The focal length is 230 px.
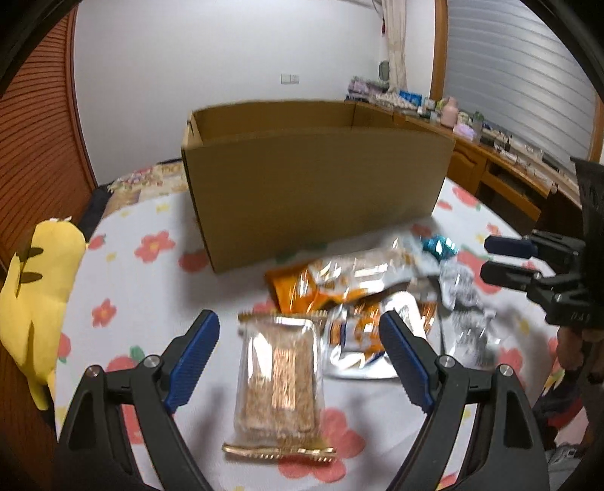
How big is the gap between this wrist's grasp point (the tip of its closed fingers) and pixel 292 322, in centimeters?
2.9

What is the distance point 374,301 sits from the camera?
17.9 centimetres

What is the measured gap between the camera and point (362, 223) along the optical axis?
0.25m

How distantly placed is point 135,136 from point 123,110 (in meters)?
0.27

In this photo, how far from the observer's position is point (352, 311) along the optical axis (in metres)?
0.17

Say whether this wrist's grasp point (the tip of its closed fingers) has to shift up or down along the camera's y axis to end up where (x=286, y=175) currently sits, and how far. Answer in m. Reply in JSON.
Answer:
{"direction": "up", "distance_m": 0.091}

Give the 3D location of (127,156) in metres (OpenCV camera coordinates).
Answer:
(-1.478, -0.796, 1.456)

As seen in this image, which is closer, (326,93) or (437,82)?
(437,82)

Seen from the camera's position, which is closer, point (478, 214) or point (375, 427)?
point (375, 427)

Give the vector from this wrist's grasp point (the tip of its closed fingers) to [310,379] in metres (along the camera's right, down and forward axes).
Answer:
(0.006, 0.043, -0.005)

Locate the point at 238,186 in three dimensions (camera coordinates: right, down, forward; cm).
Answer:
(-4.5, -4.6, 15.9)

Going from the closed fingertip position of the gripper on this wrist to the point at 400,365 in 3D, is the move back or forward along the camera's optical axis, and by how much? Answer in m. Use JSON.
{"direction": "back", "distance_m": 0.050}

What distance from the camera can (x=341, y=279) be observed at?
18.9 cm

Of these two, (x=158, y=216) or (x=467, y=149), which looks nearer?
(x=158, y=216)

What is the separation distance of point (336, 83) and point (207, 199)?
7.560ft

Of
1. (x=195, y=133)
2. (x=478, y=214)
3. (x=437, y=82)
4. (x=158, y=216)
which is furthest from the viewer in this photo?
(x=437, y=82)

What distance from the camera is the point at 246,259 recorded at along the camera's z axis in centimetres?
21.1

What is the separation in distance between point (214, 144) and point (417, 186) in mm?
225

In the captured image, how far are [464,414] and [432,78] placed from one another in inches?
86.70

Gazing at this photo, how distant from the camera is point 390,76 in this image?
1.53 metres

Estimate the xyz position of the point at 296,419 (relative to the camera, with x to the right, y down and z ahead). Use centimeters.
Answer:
(-0.2, 9.5, 10.5)

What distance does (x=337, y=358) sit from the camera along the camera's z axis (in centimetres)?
15.1

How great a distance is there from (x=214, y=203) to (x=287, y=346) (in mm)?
113

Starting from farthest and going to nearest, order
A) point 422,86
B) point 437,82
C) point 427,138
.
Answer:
point 422,86 → point 437,82 → point 427,138

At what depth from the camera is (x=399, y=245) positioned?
21.7cm

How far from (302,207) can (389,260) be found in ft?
0.29

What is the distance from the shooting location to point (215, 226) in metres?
0.17
